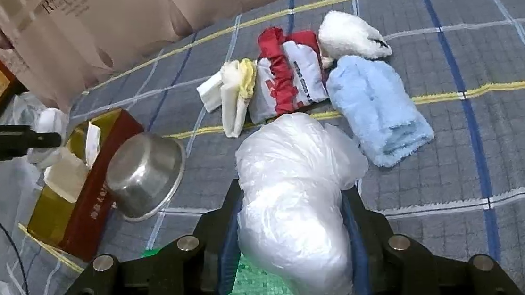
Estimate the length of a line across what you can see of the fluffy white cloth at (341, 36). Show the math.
True size ≈ 6.9 cm
Edges: (317, 40), (379, 31)
Size in pixels = √((379 − 317)² + (40 − 31)²) = 63 px
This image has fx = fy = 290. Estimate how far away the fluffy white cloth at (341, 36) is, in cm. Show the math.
Depth = focal length × true size ÷ size in pixels = 290 × 6.9 ÷ 63 = 31.8 cm
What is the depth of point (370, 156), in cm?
21.8
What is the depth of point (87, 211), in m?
0.285
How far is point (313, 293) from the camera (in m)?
0.090
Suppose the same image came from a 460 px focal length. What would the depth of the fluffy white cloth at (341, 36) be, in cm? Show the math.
Depth = focal length × true size ÷ size in pixels = 460 × 6.9 ÷ 63 = 50.4 cm
